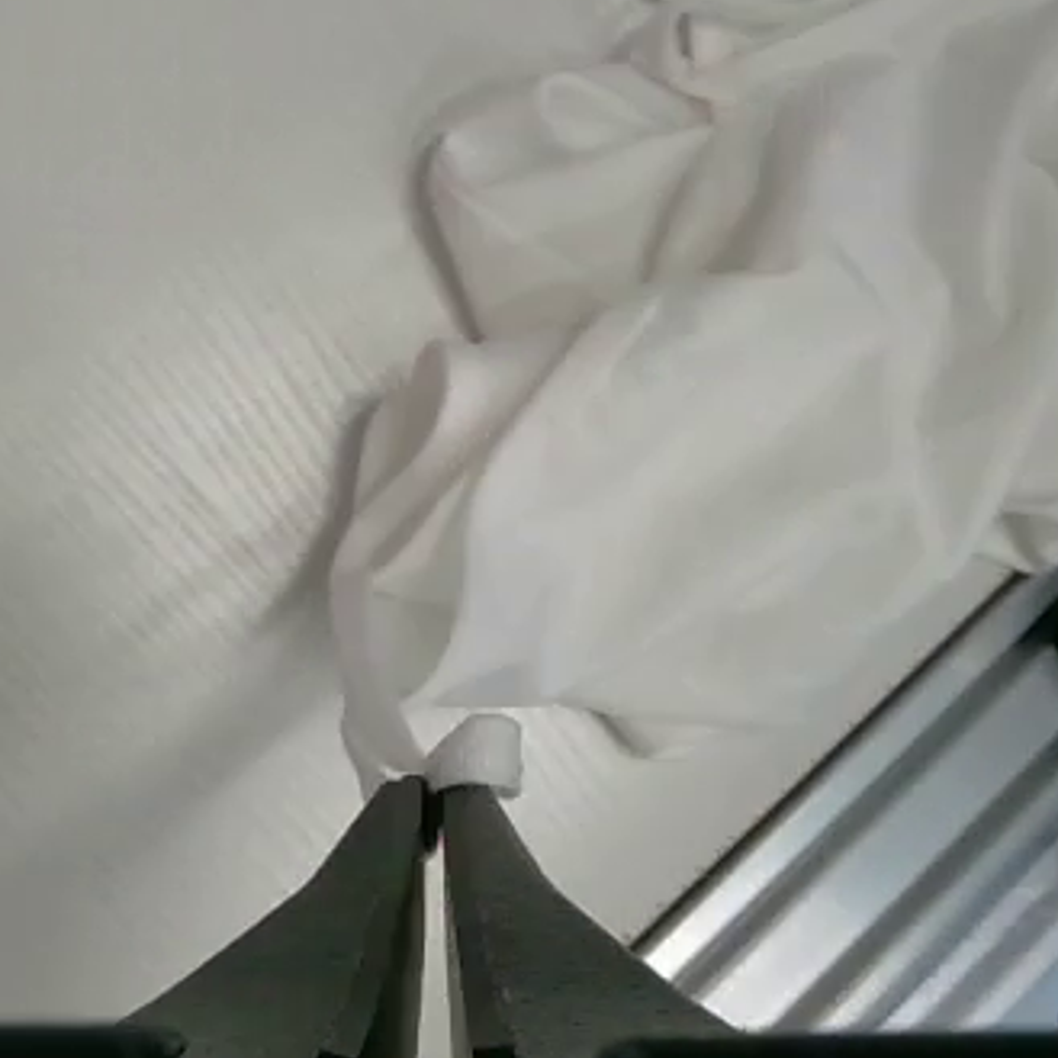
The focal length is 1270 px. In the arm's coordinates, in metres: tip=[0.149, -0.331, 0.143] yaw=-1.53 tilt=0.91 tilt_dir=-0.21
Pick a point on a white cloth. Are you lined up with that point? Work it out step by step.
White cloth: at (863, 287)
Where the gripper would land if it went straight down: (253, 733)
Error right in the picture ≈ 0.133 m
Error up in the picture ≈ 0.101 m
Picture right, in the arm's axes = (cos(yaw), sin(yaw)) = (cos(-1.53), sin(-1.53)) = (0.041, -0.999)
Picture up, in the arm's axes = (-sin(yaw), cos(yaw)) = (0.999, 0.041)
Move = error right * picture right + error up * picture up = 0.133 * (0.041, -0.999) + 0.101 * (0.999, 0.041) = (0.106, -0.129) m
Target = tip + move = (0.149, -0.331) + (0.106, -0.129) = (0.255, -0.460) m
Distance to move = sqrt(0.106^2 + (-0.129)^2) = 0.167 m
Lined up (within 0.02 m)? 0.167 >= 0.02, so no
